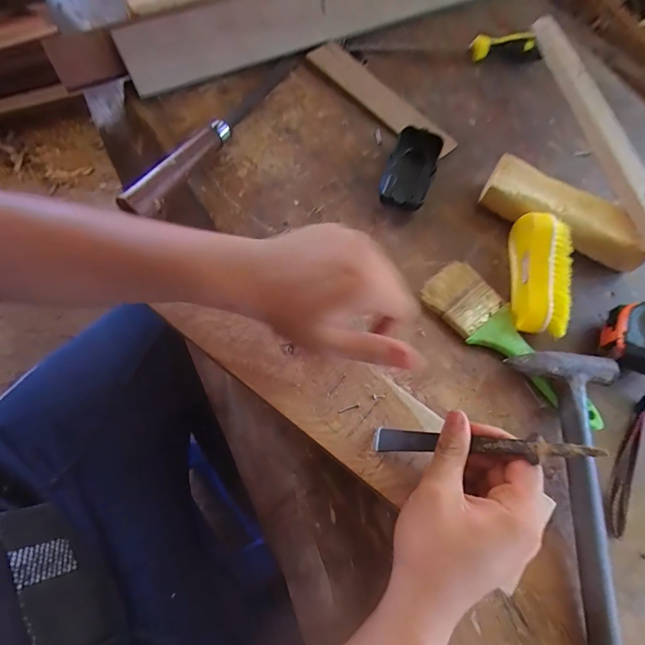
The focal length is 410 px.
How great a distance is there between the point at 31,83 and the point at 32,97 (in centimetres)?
2.8

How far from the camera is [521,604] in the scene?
12.41 inches

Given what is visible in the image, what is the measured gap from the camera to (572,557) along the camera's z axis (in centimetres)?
32.8

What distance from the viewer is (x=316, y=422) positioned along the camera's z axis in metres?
0.336

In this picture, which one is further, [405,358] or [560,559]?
[560,559]

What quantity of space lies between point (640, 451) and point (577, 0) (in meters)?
0.752

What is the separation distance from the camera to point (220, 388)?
491 mm

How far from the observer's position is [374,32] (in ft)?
1.719

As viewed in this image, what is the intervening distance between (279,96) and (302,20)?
13.5 cm

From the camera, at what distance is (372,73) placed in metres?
0.524

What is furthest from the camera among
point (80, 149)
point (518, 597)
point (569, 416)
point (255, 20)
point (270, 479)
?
point (80, 149)

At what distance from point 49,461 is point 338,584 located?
0.317m

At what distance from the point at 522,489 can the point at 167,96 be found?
20.41 inches

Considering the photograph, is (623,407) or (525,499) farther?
(623,407)

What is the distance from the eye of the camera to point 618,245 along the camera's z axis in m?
0.412

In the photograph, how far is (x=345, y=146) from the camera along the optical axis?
48.7cm

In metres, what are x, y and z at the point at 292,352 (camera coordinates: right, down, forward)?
(-0.027, 0.027, 0.357)

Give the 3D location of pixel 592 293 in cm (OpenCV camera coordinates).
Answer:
(28.2, -3.0, 42.5)

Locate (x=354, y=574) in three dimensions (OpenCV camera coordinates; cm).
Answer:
(2.8, 21.9, 35.5)

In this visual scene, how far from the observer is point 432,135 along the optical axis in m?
0.468

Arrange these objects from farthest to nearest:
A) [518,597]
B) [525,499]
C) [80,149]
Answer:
[80,149] > [518,597] > [525,499]

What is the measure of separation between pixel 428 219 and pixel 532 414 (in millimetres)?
224

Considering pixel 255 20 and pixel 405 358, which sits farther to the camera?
pixel 255 20
